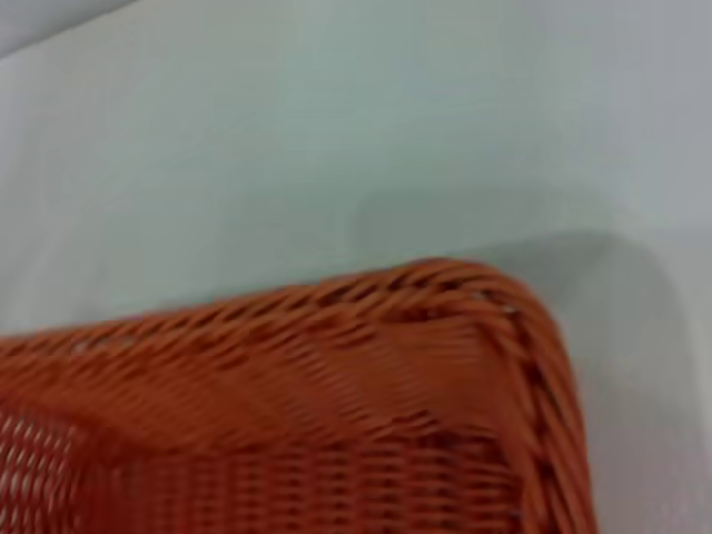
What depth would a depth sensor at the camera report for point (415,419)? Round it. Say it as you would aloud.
twenty-six centimetres

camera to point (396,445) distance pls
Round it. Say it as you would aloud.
twenty-seven centimetres

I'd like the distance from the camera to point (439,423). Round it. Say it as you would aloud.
twenty-six centimetres

